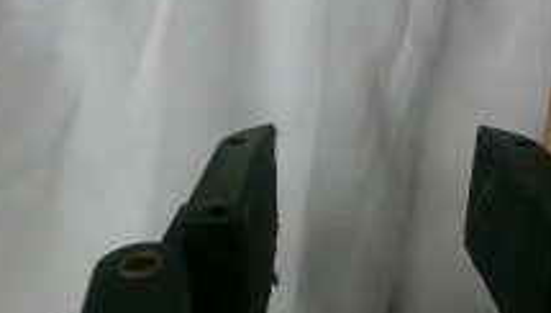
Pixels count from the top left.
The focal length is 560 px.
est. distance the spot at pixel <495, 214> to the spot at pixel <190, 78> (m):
0.133
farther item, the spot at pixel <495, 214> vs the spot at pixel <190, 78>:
spot at pixel <190, 78>
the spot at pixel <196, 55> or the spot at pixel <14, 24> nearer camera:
spot at pixel <196, 55>
